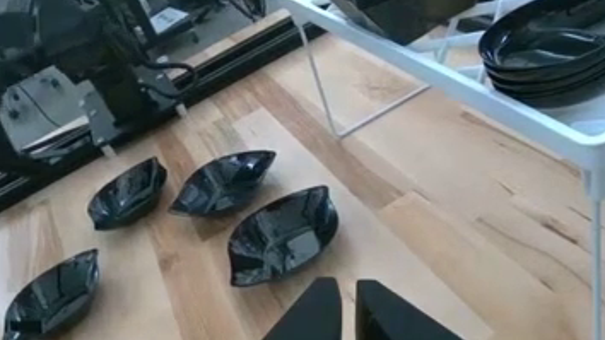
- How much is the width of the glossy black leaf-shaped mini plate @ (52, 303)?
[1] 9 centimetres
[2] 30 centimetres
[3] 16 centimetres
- 1
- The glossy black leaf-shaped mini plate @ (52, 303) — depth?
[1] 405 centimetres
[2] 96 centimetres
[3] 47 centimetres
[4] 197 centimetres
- 3
